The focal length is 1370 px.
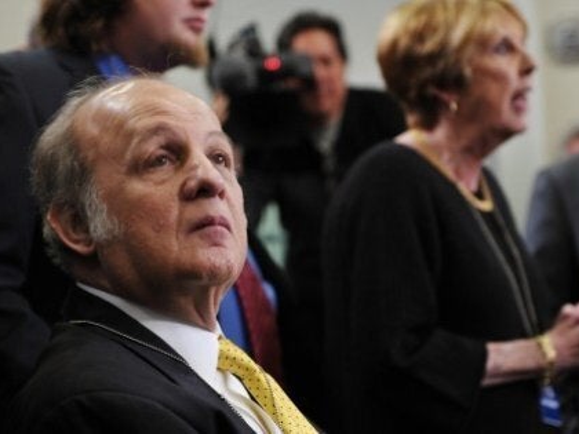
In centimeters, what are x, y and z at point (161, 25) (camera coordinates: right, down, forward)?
(-20, -30, 214)

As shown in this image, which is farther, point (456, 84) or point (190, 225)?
point (456, 84)

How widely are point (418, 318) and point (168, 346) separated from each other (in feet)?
2.51

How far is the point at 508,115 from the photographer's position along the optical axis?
2.48m

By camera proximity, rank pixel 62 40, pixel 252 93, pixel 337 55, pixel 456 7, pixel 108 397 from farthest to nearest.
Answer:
1. pixel 337 55
2. pixel 252 93
3. pixel 456 7
4. pixel 62 40
5. pixel 108 397

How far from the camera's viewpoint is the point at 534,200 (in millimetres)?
3088

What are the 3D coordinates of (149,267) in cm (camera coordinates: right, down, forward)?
(-16, 6, 157)

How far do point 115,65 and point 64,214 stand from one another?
0.51 meters

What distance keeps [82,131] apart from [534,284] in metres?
1.03

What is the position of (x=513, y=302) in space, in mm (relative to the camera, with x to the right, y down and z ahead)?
(376, 144, 2295)

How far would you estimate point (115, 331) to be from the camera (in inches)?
59.7

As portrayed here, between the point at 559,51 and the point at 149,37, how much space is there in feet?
11.9

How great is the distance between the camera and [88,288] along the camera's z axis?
1.60 meters

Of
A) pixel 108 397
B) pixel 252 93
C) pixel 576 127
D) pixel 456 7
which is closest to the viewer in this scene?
pixel 108 397

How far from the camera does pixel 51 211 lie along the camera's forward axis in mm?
1666

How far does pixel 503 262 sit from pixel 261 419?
87 centimetres

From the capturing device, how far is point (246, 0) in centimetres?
516

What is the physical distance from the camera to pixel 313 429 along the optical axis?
5.36 feet

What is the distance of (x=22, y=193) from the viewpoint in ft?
6.22

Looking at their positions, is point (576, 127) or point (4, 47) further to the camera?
point (576, 127)

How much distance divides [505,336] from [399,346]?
0.19m

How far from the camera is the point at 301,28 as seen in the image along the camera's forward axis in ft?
12.4
